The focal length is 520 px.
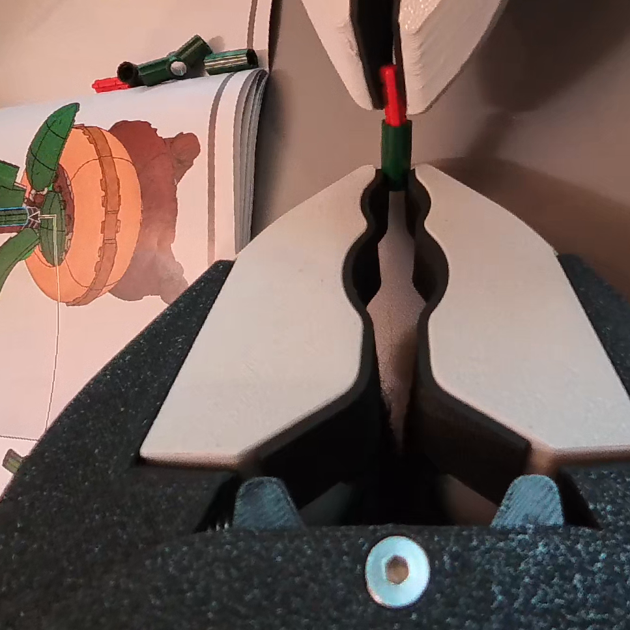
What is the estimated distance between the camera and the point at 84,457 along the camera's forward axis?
7.4cm

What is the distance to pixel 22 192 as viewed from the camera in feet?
0.65

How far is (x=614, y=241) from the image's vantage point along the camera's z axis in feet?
0.39

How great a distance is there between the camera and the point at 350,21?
9.5cm

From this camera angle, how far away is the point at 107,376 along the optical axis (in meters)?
0.08

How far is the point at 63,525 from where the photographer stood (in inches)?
2.70

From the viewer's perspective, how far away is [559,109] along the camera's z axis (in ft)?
0.41

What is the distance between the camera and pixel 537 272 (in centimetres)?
8.6

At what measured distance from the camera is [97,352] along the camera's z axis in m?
0.18
